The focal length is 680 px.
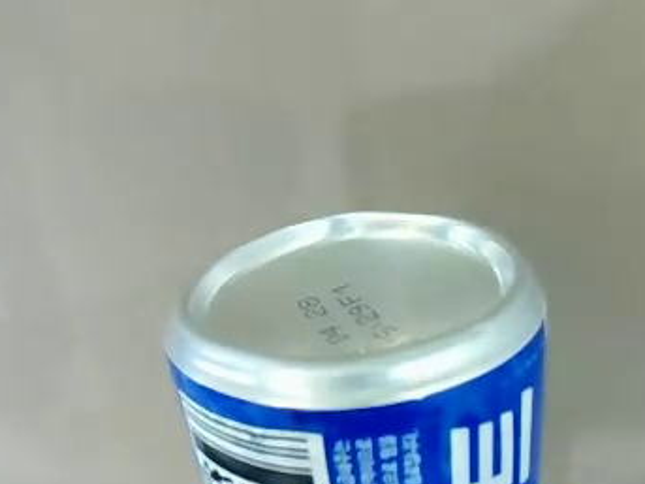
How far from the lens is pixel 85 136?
18.4 cm

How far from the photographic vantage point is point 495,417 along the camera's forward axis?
0.254 ft

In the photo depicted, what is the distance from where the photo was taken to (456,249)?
92 mm

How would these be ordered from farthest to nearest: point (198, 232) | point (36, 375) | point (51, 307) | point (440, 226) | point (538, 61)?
point (36, 375), point (51, 307), point (198, 232), point (538, 61), point (440, 226)

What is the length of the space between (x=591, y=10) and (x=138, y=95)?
0.373 ft

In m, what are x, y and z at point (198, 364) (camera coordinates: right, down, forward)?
(-0.015, 0.015, 0.081)

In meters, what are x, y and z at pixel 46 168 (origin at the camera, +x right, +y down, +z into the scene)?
(-0.085, -0.023, 0.196)

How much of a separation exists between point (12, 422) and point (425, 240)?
0.250 meters

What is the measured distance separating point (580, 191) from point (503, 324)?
80mm

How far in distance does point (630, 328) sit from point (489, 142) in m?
0.060

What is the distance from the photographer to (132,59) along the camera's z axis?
16.8 centimetres

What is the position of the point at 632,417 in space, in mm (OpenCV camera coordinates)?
(85, 48, 168)

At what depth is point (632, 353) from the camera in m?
0.159

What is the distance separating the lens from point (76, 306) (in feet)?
0.720

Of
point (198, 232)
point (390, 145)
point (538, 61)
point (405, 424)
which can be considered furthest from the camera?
point (198, 232)

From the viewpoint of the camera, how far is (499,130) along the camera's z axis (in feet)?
0.476

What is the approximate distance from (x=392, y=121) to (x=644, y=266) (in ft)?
0.226

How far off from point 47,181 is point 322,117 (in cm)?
9.4

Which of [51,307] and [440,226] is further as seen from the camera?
[51,307]

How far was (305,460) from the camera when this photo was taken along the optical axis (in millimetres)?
77

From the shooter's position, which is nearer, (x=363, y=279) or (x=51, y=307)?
(x=363, y=279)

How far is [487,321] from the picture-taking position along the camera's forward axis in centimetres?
7.6

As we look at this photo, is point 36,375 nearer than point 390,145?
No
